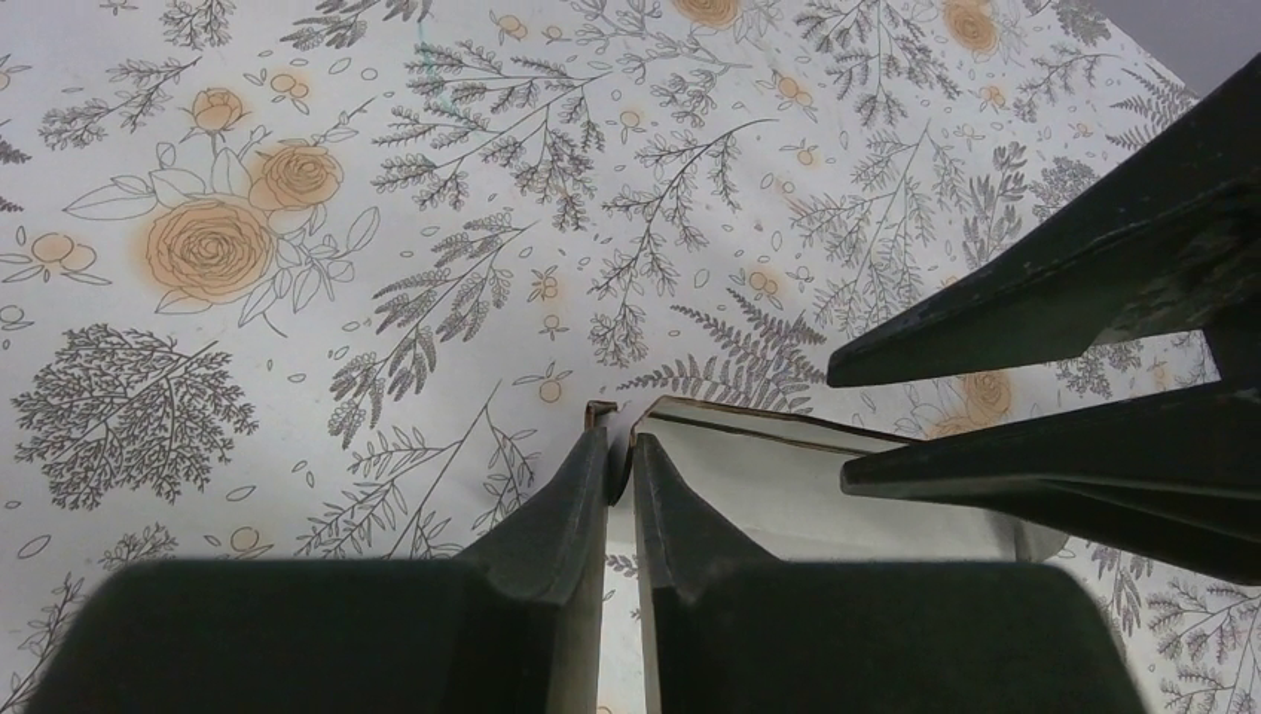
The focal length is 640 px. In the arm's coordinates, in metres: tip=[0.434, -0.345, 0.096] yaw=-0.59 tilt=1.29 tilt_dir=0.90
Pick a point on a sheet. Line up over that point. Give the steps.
Sheet: pixel (396, 223)
Spot straight below the gripper: (624, 444)
Offset right in the picture: about -0.068 m
Offset up in the picture: about 0.101 m
Picture right, in the arm's axes = (cos(yaw), sin(yaw)) = (cos(-0.59), sin(-0.59)) = (0.831, -0.556)
Picture up, in the arm's axes = (-sin(yaw), cos(yaw)) = (0.556, 0.831)
Move = offset right * picture right + offset up * picture up = -0.068 * (0.831, -0.556) + 0.101 * (0.556, 0.831) = (0.000, 0.122) m
Goal = tip + move = (0.434, -0.345) + (0.000, 0.122) = (0.434, -0.223) m
Length of the move = sqrt(0.000^2 + 0.122^2) = 0.122 m
Lined up to begin with (within 0.02 m)? 0.122 >= 0.02, so no
